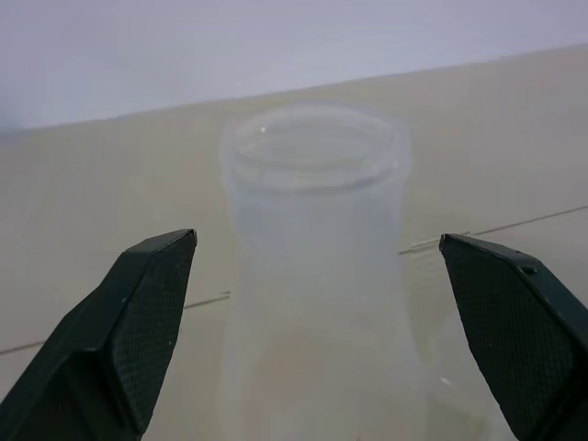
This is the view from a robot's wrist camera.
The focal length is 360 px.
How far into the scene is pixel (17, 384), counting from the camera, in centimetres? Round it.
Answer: ~5 centimetres.
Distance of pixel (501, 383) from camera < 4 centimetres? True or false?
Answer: False.
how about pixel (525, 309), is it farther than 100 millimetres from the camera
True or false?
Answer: False.
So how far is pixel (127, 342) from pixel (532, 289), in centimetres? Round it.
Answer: ~7 centimetres.
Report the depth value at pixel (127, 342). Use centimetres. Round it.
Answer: ~6 centimetres.
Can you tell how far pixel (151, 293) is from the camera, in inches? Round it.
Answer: ~3 inches.
